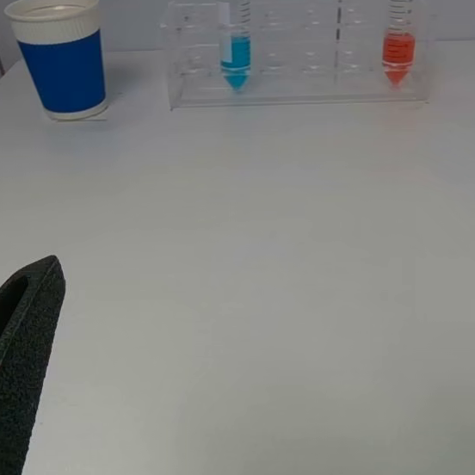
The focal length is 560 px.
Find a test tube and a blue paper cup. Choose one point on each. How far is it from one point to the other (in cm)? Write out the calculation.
Test tube: pixel (229, 9), depth: about 56.1 cm
Blue paper cup: pixel (57, 21), depth: about 45.3 cm
Gap across the image: about 15.3 cm
Depth gap = 56.1 - 45.3 = 10.8 cm
Distance = sqrt(gap across the image^2 + depth gap^2) = sqrt(15.3^2 + 10.8^2) = 18.7 cm
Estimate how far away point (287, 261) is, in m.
0.350
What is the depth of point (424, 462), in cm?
24.2
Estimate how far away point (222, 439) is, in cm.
25.5
